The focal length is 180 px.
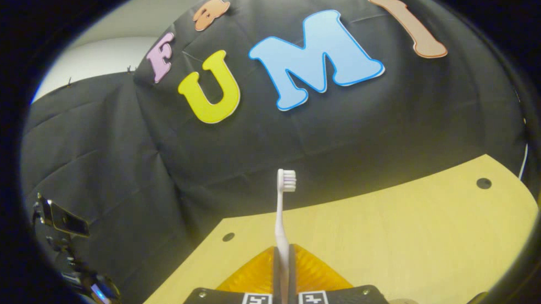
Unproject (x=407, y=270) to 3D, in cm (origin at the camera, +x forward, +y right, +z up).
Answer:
(15.7, 22.8, -21.5)

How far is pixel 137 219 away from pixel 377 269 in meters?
1.041

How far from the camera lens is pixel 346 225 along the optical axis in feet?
1.273

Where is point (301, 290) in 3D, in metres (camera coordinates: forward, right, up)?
(0.066, 0.015, -0.084)

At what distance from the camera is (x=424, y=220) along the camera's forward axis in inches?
9.59

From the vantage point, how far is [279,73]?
0.539 meters

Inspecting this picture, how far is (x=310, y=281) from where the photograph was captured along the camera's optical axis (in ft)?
0.244

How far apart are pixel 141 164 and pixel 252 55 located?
0.871m

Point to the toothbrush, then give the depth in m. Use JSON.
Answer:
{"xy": [282, 237], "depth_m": 0.132}

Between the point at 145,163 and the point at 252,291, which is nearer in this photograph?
the point at 252,291

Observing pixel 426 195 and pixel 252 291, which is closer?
pixel 252 291

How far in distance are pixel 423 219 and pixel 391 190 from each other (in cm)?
19.2

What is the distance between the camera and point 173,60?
71.5 cm

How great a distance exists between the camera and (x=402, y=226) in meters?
0.272

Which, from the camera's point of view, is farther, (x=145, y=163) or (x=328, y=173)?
(x=145, y=163)

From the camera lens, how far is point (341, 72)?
432 millimetres

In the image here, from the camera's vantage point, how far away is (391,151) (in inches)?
17.28

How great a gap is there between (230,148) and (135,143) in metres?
0.661
